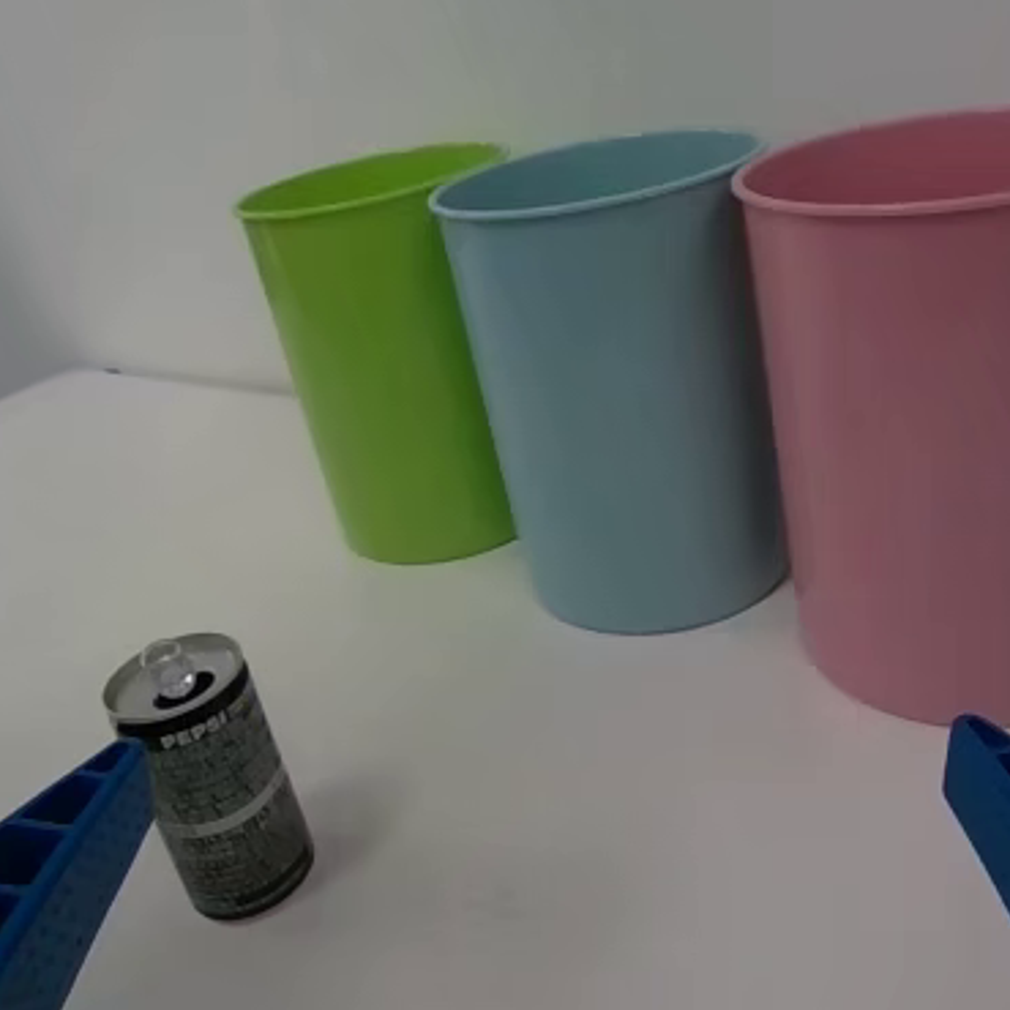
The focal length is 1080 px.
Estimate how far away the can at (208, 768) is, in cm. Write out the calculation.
Actual span ≈ 11.2 cm
Endpoints: (159, 643), (264, 907)
Span in the image = √((264 - 159)² + (907 - 643)²) = 284 px
Distance from the camera = focal length · actual span / span in the image = 1080 · 11.2 / 284 = 42.6 cm
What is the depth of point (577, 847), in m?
0.420
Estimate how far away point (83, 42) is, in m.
0.904
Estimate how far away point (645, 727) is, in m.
0.477
